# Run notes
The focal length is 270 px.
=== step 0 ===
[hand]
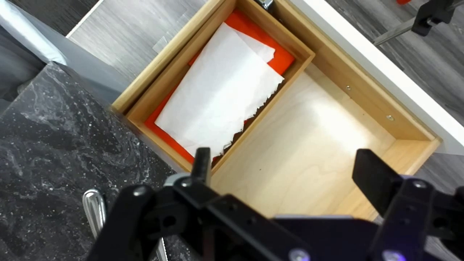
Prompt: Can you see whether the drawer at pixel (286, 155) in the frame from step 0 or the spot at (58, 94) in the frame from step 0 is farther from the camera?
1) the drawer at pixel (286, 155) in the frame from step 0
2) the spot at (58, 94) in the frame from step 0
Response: 1)

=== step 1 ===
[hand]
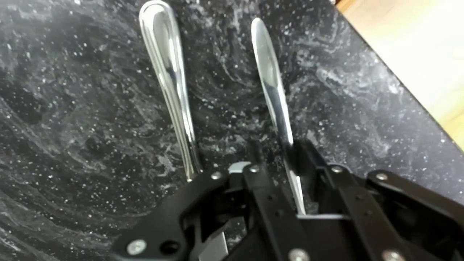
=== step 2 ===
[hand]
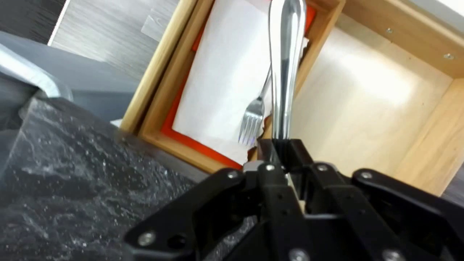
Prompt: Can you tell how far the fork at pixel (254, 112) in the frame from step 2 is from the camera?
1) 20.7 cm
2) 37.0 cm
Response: 2)

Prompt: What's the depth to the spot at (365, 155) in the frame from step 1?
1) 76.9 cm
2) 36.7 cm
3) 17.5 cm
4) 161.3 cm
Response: 3)

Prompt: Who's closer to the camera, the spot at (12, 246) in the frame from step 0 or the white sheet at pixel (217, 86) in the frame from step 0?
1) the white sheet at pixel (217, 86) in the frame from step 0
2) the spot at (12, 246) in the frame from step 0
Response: 2)

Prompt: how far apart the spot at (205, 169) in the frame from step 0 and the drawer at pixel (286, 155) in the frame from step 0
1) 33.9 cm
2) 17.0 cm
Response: 1)

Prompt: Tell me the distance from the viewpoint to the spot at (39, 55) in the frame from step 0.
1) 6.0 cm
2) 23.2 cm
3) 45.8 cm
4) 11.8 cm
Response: 3)

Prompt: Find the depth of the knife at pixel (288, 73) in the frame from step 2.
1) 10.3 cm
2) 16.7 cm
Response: 2)

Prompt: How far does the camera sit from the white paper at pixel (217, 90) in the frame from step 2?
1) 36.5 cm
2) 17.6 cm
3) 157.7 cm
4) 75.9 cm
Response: 1)

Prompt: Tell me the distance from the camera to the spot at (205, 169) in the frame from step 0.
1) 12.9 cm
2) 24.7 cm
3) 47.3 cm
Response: 1)

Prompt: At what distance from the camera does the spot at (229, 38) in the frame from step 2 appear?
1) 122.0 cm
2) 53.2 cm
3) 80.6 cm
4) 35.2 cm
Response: 4)

